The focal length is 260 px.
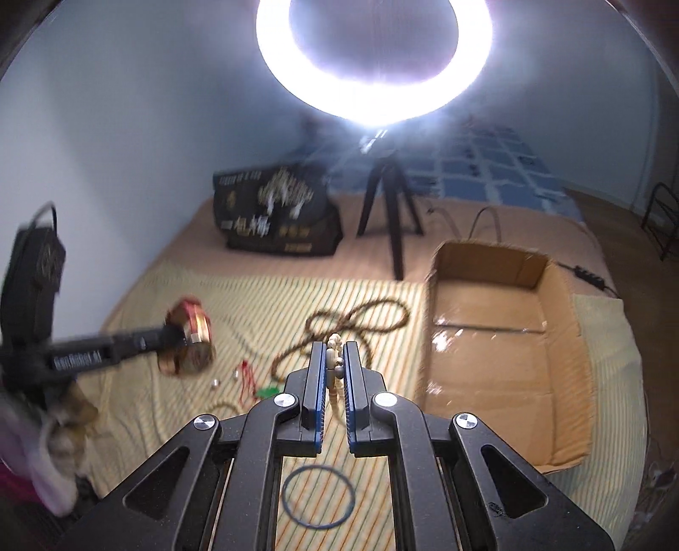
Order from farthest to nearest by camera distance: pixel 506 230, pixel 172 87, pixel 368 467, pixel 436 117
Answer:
pixel 436 117, pixel 172 87, pixel 506 230, pixel 368 467

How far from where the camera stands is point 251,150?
788 mm

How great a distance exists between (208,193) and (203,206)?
2.02 inches

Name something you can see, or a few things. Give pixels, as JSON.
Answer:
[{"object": "pearl strand", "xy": [333, 360]}]

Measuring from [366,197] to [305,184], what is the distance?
94mm

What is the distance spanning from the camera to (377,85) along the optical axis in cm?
23.1

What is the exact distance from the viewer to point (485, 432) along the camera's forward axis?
0.184ft

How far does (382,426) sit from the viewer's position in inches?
2.71

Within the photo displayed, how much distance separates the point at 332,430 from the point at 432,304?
17.7cm

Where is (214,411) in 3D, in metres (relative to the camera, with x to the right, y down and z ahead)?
(-0.144, 0.155, 0.261)

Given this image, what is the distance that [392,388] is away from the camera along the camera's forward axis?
0.824 ft

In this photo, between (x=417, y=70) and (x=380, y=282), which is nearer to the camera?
(x=417, y=70)

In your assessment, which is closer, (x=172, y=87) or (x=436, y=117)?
(x=172, y=87)

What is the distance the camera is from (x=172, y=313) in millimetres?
169

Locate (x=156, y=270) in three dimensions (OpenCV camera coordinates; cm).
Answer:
(-39.5, -2.5, 48.5)

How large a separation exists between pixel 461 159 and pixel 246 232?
0.681 metres

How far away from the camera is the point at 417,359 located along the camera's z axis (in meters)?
0.268

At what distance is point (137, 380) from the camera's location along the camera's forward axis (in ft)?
0.981
